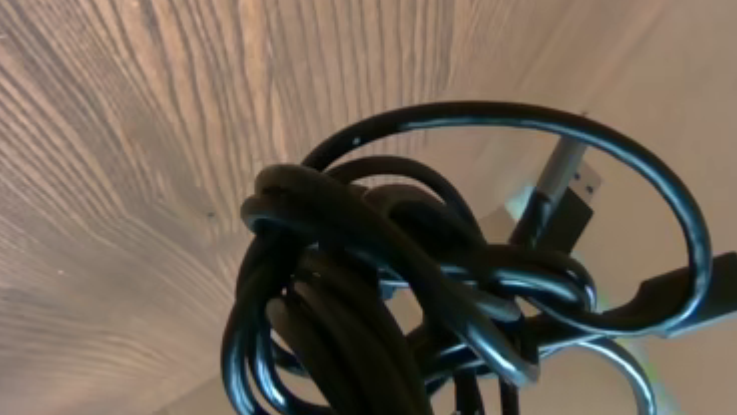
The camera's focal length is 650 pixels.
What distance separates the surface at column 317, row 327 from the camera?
0.094 metres

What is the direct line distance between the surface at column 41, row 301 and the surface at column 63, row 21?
0.227 metres

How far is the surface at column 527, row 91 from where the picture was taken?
0.558 metres

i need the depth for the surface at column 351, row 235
0.099 metres

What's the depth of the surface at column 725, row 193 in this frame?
0.622 metres

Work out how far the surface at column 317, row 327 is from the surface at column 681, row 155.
0.650 metres

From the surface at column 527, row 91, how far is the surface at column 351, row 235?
0.491 metres

